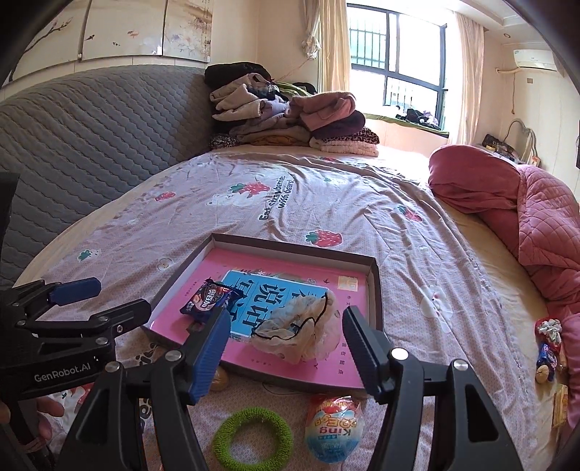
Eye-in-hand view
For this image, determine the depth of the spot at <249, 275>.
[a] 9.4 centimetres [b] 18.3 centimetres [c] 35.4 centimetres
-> [c]
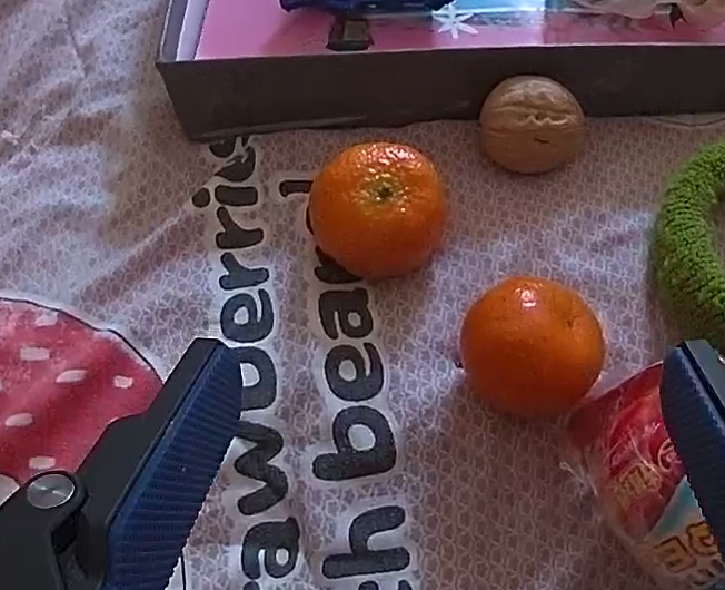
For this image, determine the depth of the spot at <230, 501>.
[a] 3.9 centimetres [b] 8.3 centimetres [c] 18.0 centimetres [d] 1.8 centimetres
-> [c]
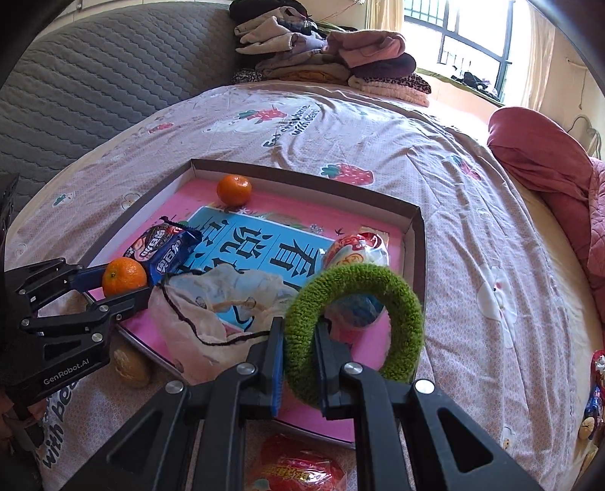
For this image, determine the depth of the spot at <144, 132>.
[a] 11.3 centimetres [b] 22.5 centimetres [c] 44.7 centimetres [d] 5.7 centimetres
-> [c]
